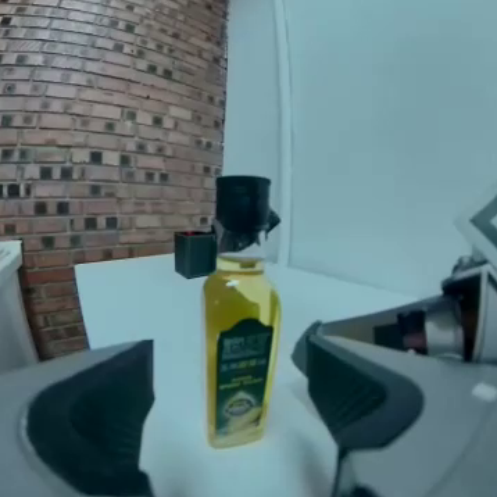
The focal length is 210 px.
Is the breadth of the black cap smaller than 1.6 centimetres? no
